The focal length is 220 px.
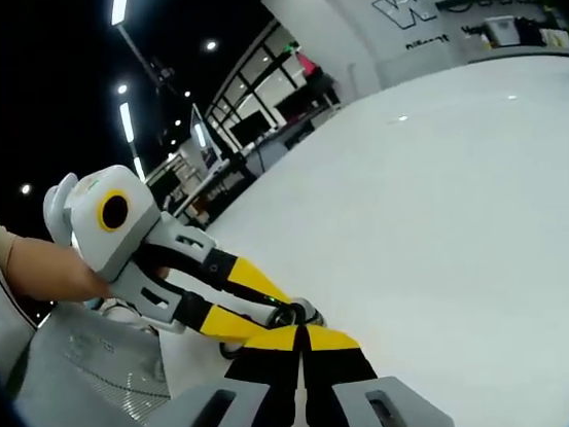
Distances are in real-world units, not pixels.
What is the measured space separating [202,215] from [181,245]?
3406mm

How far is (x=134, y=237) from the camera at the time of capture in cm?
12.5

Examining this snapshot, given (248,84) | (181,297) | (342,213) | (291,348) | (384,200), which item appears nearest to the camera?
(291,348)

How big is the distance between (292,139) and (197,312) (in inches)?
78.18

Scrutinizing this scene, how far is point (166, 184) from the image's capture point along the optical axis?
2970 mm

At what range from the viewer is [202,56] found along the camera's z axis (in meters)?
2.374

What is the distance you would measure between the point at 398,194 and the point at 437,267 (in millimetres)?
105

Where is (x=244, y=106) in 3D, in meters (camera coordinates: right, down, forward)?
(-0.753, -1.931, 3.553)

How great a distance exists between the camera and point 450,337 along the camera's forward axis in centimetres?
7.5

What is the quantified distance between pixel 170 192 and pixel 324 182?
3.232 metres

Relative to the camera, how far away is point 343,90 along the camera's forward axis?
6.124ft

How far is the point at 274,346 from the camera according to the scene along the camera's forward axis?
0.079m

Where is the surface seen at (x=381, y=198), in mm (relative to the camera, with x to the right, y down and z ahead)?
(104, -17, 218)

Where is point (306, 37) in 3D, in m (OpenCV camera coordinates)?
(0.179, -1.811, 1.684)

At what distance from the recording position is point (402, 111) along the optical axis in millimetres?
415

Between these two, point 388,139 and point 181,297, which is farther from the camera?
point 388,139

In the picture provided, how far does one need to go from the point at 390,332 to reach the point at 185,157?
4.578 meters

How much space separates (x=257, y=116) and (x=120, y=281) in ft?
8.481

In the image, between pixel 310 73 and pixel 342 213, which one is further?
pixel 310 73

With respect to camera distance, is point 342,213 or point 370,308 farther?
point 342,213

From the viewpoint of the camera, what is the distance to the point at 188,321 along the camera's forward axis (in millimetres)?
118

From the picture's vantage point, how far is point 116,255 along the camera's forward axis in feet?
0.357

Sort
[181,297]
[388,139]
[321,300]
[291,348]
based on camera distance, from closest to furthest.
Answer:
[291,348]
[181,297]
[321,300]
[388,139]
